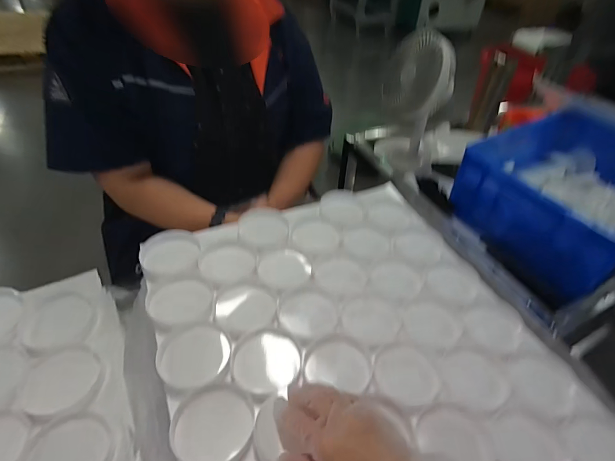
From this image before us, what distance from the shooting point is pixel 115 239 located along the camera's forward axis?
809 mm

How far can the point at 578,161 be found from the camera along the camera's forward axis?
799 millimetres

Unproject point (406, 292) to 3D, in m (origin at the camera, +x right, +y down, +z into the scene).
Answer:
(0.137, 0.086, 0.480)

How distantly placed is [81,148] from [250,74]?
30.4cm

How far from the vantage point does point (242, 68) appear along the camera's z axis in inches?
24.58

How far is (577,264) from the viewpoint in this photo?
1.678 ft

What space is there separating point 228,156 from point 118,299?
0.301 meters

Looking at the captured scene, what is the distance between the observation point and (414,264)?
1.705 feet

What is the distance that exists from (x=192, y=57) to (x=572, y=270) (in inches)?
27.00

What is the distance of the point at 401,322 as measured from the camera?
17.62 inches

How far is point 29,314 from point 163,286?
0.168 meters

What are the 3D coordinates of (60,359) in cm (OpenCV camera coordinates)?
(-28.7, 15.1, 44.2)

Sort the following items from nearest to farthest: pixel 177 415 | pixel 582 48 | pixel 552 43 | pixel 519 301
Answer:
pixel 177 415 → pixel 519 301 → pixel 552 43 → pixel 582 48

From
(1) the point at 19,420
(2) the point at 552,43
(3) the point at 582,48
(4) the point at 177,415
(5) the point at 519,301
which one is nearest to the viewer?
(4) the point at 177,415

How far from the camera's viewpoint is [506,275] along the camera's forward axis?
553 mm

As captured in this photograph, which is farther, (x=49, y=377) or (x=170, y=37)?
(x=170, y=37)

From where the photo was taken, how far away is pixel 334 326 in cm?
45.2

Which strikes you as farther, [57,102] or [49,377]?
[57,102]

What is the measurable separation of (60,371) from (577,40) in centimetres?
194.1

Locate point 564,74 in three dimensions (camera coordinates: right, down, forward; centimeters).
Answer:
(111.9, -67.8, 145.3)

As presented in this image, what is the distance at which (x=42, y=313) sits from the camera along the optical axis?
1.561 feet

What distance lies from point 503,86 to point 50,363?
1.032 metres

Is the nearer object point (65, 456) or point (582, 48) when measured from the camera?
point (65, 456)
